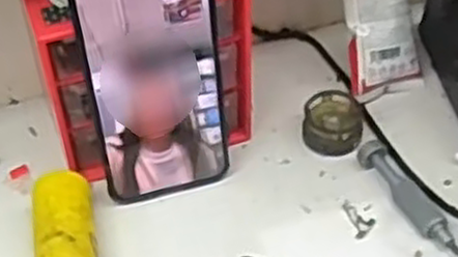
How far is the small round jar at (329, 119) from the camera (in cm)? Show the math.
Edges: (332, 89), (332, 157)
Real size ≈ 4.5 cm
Size in the image = 157 - 89 = 68 px
Focal length ≈ 810 px
Distance = focal length × real size / size in the image = 810 × 4.5 / 68 = 53.6 cm
